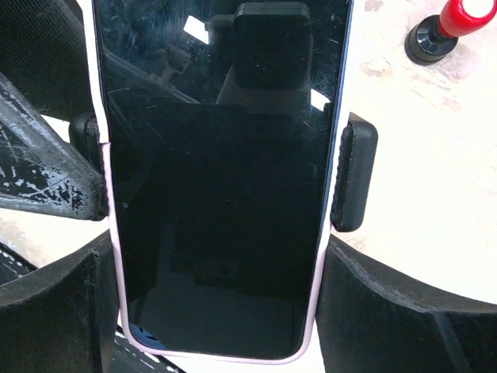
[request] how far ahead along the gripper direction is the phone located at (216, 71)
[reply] It's 0.008 m.
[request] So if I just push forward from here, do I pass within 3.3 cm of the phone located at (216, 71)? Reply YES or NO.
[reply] NO.
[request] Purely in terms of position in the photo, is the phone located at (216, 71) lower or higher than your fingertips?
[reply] In the photo, the phone located at (216, 71) appears higher than the fingertips.
